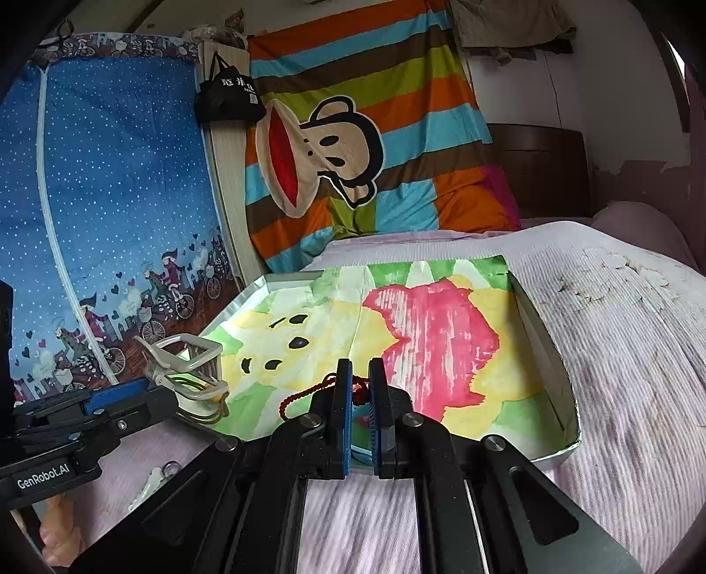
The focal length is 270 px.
**How much is the distance from the surface at <387, 229> to the surface at <411, 82> (inches)? No need to be exact. Digits only.**
35

**Range to the surface at <411, 82> (inches)? No need to be exact. Digits only.**
43

**how far apart the surface at <440, 225> and the surface at <576, 261>
(in inches) No need to be exact. Digits only.**
32

**Which one is closer to the lens, the surface at <576, 261> or the surface at <188, 159>, in this image?**
surface at <576, 261>

**Find which of the surface at <546, 420> and the surface at <236, 243> lies farther from the camera.**
surface at <236, 243>

**How far is the surface at <546, 420> from the surface at <236, 243> (inches)? No need to be exact. Digits only.**
54

**the depth at the surface at <440, 225> (inches)? No need to be exact. Digits only.**
41

